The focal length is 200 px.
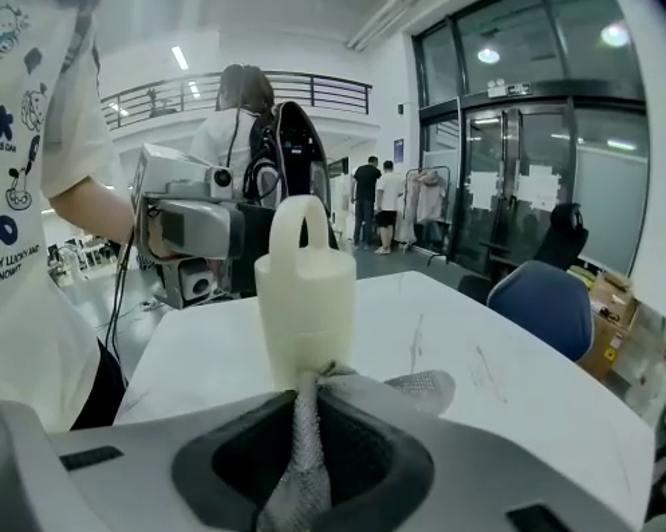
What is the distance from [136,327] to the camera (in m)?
1.411

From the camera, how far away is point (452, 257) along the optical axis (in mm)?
3466

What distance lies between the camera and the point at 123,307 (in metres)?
1.693

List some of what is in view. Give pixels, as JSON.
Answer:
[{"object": "container", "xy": [304, 302]}, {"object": "cloth", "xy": [304, 483]}]

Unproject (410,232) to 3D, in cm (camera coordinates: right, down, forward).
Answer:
(155.6, -68.6, 399.2)

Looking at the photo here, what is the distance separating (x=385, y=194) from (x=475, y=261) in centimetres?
200.3

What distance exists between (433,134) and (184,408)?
4.696 meters

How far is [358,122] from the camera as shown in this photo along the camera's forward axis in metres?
4.008

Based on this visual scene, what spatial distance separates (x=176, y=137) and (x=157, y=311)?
322.1 centimetres

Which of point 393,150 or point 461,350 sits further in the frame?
point 393,150

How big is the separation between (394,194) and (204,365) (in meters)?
4.229

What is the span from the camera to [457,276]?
2.884 metres

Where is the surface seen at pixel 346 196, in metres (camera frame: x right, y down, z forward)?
(0.329, -1.651, 4.748)

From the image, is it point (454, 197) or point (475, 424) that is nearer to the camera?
point (475, 424)

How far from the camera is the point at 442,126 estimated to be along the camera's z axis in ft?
10.348

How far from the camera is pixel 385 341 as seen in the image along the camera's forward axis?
1.074 feet

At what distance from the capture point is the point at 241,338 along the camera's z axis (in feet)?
1.040

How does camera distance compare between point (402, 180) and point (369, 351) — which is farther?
point (402, 180)
